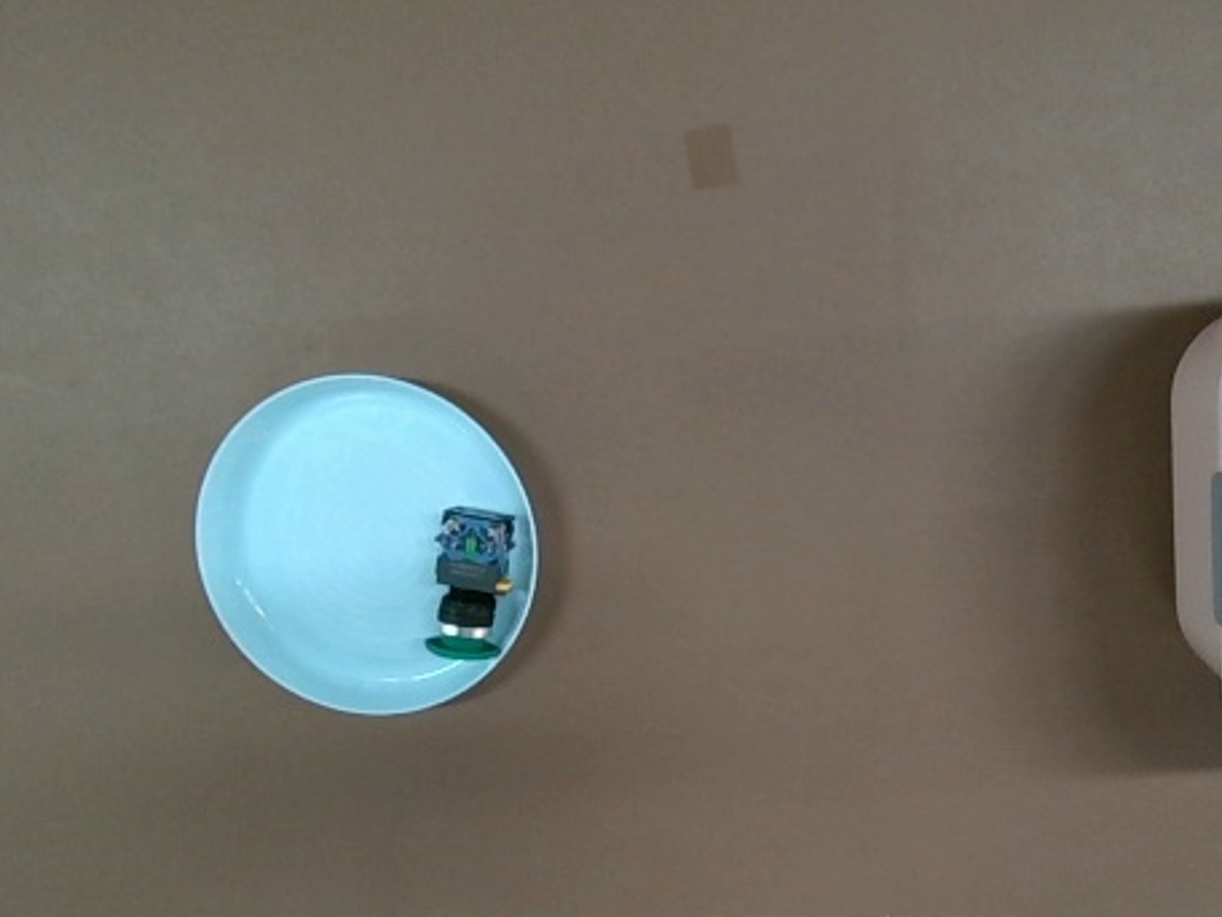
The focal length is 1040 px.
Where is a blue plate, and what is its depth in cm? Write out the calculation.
Location: (330, 483)
Opposite edges: (365, 376), (365, 711)
Span in the image = 711 − 376 = 335 px
True span ≈ 18.3 cm
Depth = focal length × true span / span in the image = 1040 × 18.3 / 335 = 56.8 cm
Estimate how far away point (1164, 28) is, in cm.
51.2
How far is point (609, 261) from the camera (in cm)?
54.0
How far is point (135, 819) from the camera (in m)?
0.61
